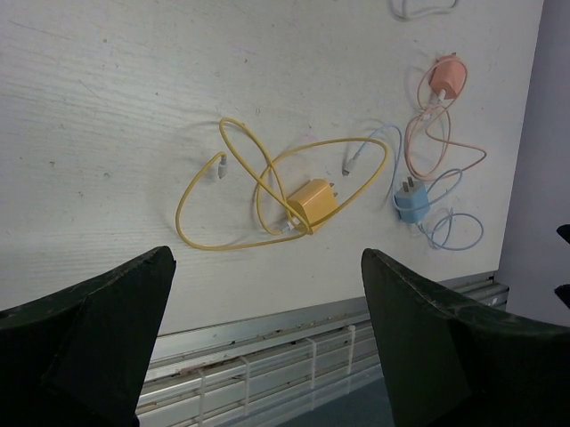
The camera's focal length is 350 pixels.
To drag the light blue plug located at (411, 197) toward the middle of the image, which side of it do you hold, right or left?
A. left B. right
A. left
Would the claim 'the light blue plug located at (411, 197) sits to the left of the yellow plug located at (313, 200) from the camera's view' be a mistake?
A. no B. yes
B. yes
